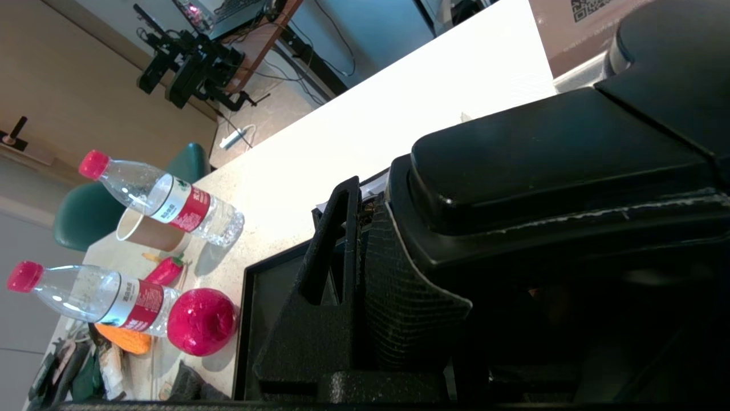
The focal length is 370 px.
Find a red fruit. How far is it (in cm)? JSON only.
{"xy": [201, 321], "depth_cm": 42.3}
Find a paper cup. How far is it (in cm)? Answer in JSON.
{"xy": [149, 233], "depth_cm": 58.4}
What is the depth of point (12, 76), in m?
1.88
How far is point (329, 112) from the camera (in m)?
0.55
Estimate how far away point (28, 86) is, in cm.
192.3
